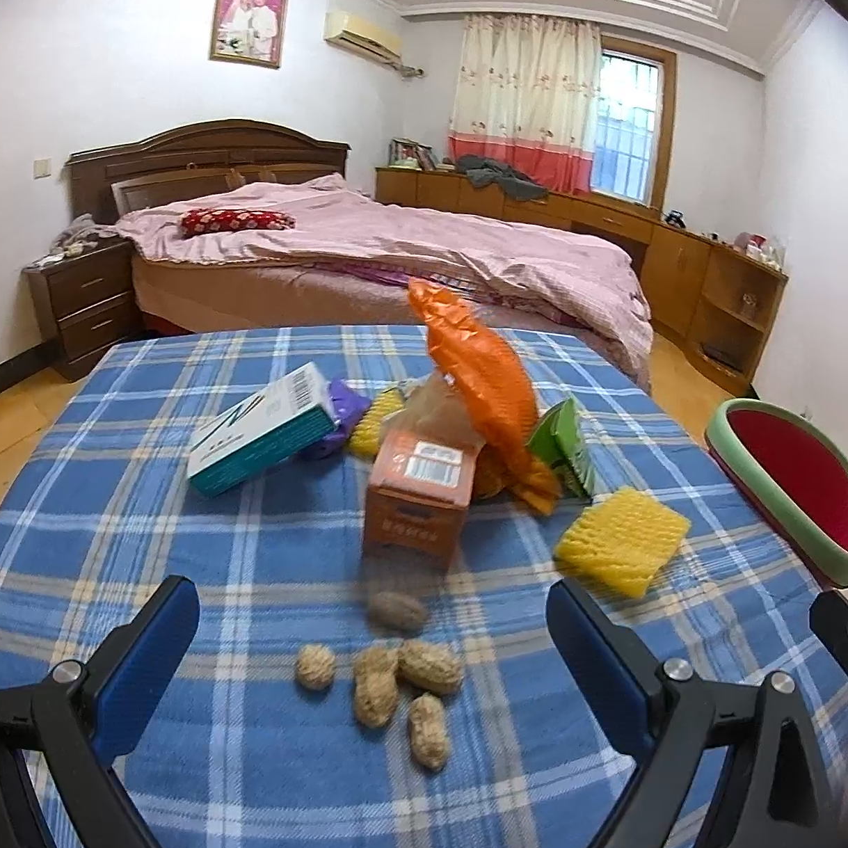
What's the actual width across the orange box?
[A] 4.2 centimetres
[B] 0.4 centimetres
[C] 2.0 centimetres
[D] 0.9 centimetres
A
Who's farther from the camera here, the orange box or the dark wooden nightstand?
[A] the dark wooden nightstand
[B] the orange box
A
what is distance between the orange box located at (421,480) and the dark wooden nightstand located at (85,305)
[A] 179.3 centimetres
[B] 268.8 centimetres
A
